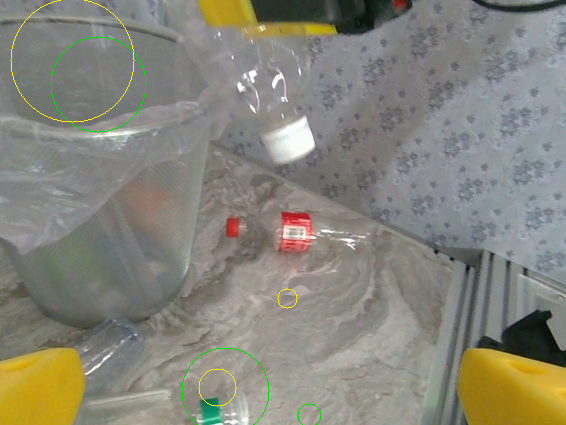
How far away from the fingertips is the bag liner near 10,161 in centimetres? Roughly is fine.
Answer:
26 centimetres
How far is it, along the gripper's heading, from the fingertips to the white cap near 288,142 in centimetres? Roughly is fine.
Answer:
16 centimetres
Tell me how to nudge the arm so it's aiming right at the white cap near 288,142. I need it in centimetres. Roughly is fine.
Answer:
right 1 centimetre, up 2 centimetres
